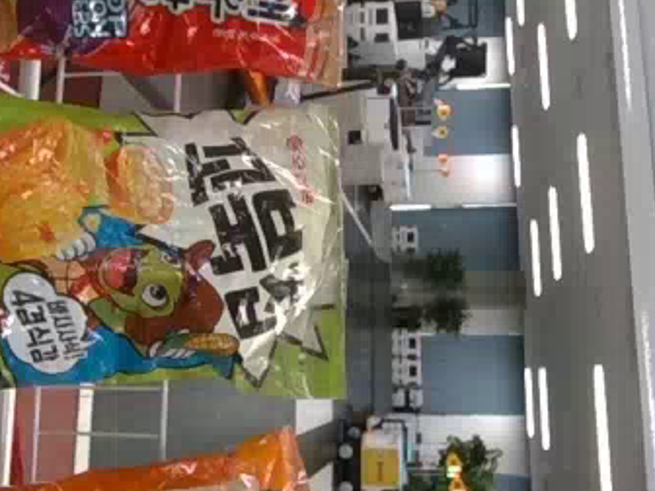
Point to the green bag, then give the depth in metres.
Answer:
(131, 242), 0.370 metres

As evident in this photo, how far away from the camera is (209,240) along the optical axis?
0.381 m

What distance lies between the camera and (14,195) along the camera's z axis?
352 mm

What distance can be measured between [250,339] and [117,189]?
0.328 ft

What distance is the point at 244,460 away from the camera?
0.417 metres

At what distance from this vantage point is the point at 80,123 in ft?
1.227

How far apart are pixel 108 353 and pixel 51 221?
71 mm

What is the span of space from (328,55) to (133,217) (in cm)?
15.3

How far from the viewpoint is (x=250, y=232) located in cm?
38.7

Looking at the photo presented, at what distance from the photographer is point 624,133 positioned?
40.3cm

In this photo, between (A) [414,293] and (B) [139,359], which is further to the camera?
(A) [414,293]

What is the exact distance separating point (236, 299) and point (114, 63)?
5.91 inches

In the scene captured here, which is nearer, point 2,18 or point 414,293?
point 2,18

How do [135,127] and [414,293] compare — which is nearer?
[135,127]

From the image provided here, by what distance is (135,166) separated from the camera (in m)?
0.376

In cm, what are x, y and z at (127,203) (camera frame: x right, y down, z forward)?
(-9.8, -2.1, 37.1)

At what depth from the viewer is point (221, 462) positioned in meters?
0.411

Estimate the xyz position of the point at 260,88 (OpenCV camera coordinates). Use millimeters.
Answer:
(-135, -314, 1508)
